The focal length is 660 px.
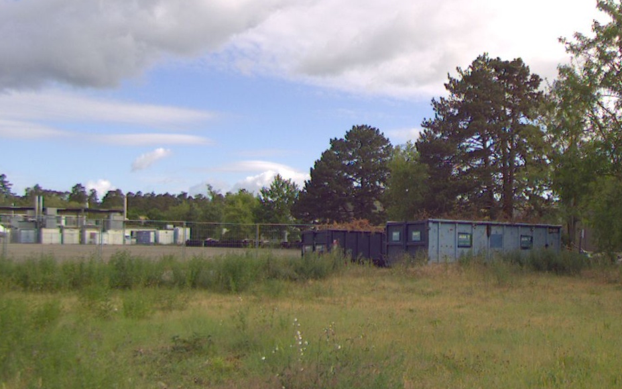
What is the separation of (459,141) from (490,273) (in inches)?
1719

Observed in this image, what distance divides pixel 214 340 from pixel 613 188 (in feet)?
55.5

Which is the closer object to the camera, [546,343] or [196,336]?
[546,343]

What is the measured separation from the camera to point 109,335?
27.8ft

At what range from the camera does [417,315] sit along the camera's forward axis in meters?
11.4

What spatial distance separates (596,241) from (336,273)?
38.0 ft

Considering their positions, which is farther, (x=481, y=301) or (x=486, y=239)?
(x=486, y=239)

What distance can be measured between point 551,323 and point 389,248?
886 centimetres

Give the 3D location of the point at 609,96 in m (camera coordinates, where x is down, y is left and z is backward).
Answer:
(-3.68, -11.58, -24.77)

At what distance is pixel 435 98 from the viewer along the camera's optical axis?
203ft

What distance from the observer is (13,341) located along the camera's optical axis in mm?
7848

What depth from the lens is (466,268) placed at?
752 inches

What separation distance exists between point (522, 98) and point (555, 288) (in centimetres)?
5041

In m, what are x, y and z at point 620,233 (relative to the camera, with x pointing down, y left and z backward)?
(1.30, -11.02, -22.50)

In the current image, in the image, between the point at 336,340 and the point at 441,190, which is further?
the point at 441,190

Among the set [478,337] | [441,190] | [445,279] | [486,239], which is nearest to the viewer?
[478,337]

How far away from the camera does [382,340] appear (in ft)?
27.4

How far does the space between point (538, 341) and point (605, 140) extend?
522 inches

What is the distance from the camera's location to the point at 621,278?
1767cm

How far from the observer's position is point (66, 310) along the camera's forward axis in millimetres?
11675

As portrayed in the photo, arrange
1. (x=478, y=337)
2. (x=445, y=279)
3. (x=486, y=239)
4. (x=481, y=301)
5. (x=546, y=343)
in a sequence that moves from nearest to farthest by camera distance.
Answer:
(x=546, y=343) → (x=478, y=337) → (x=481, y=301) → (x=445, y=279) → (x=486, y=239)

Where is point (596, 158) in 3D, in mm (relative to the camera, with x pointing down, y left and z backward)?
(-1089, -8865, -19784)

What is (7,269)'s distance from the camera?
14853 millimetres
